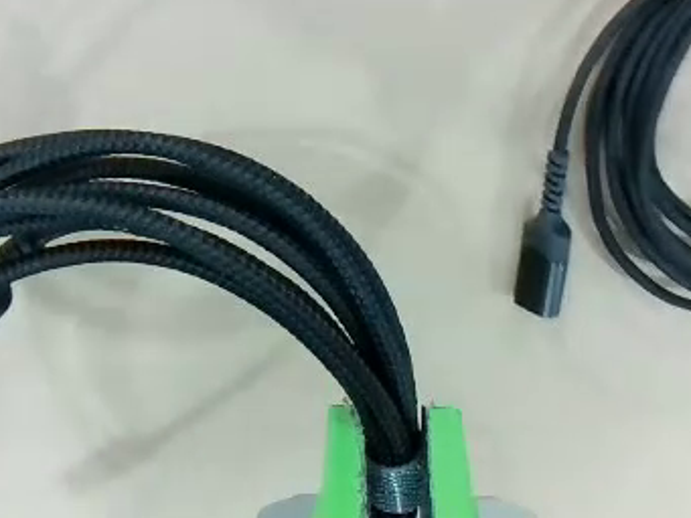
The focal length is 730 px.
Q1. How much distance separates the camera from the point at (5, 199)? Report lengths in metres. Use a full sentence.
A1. In this image, the depth of the point at (5, 199) is roughly 0.125 m.

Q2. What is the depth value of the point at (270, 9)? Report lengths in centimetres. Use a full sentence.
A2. The z-distance from the camera to the point at (270, 9) is 20.5 cm.

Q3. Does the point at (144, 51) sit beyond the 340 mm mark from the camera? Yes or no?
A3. no

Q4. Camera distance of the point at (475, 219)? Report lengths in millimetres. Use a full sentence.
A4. The estimated depth of the point at (475, 219) from the camera is 238 mm.

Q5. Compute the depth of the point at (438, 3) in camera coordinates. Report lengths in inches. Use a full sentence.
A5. From the viewpoint of this photo, the point at (438, 3) is 8.3 in away.

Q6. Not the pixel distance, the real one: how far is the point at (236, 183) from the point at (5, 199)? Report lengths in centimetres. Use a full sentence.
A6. In the real scene, the point at (236, 183) and the point at (5, 199) are separated by 4.3 cm, point to point.

